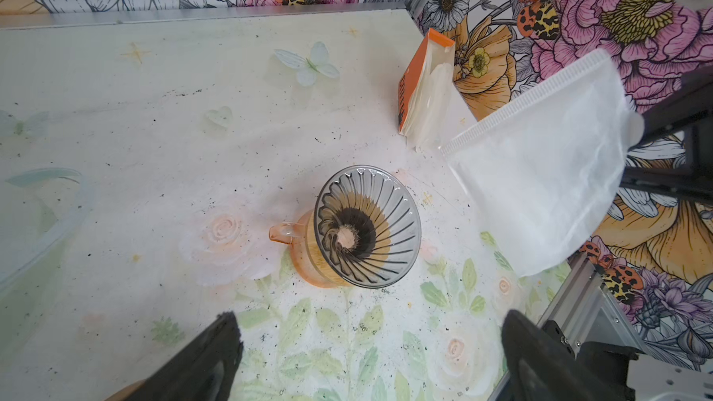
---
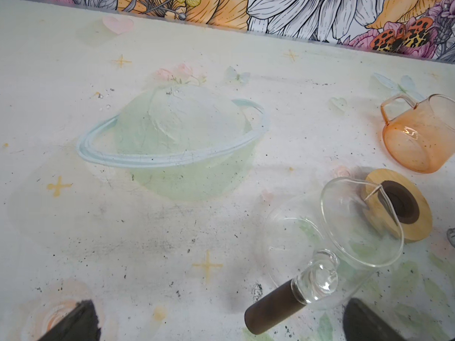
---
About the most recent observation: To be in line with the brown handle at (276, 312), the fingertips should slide 45 millimetres right.
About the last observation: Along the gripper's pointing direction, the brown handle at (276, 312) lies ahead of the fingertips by 72 millimetres.
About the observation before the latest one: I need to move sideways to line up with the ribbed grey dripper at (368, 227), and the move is 2 millimetres left.
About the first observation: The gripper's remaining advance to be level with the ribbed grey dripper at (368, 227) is 195 millimetres.
